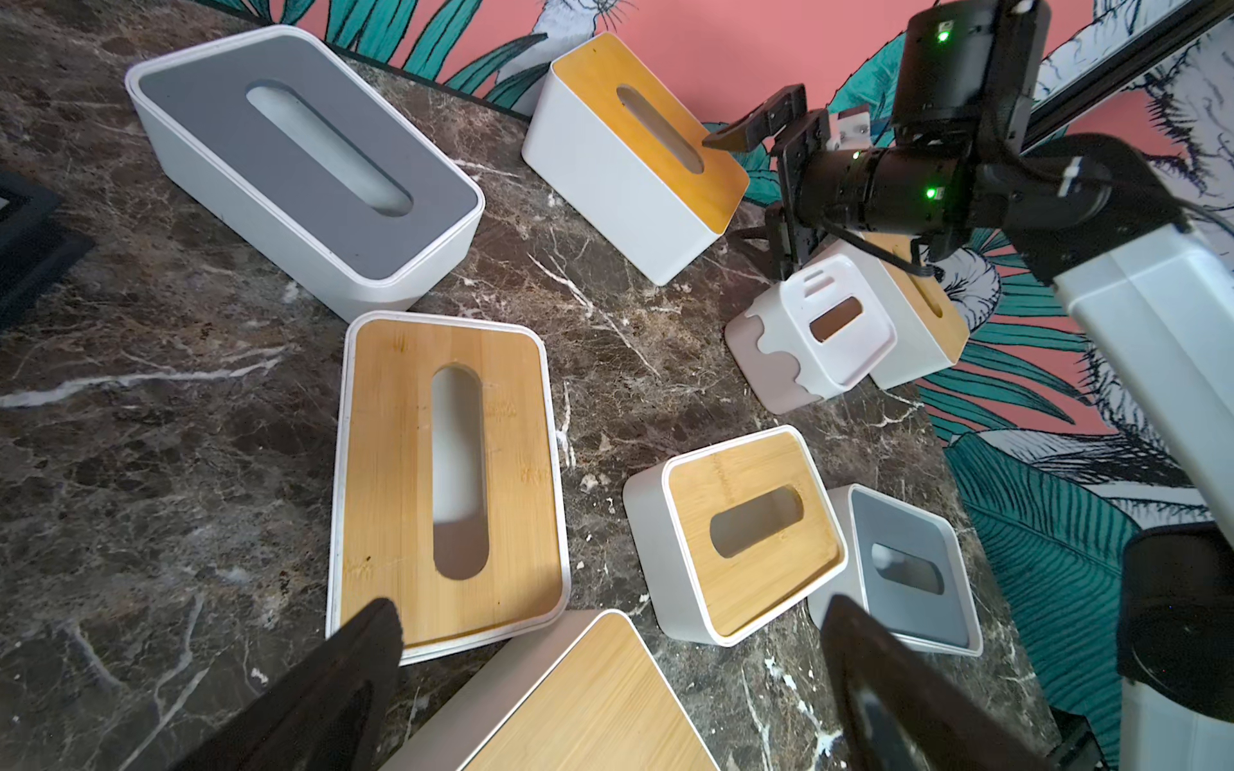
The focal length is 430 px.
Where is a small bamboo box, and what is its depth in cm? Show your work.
Position in the image: (447, 539)
Edges: (335, 483), (561, 497)
Apparent size = √((561 - 335)² + (497 - 483)²) = 226 px
Real size ≈ 12.2 cm
Distance = focal length × real size / apparent size = 430 × 12.2 / 226 = 23.2 cm
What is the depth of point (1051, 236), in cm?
24.0
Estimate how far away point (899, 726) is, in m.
0.07
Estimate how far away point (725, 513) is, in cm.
33.8
